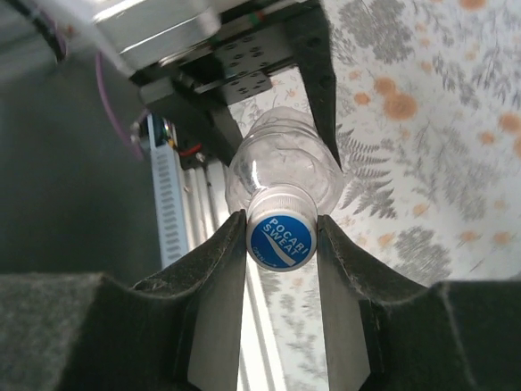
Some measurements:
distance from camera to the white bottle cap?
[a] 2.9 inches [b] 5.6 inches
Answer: [b]
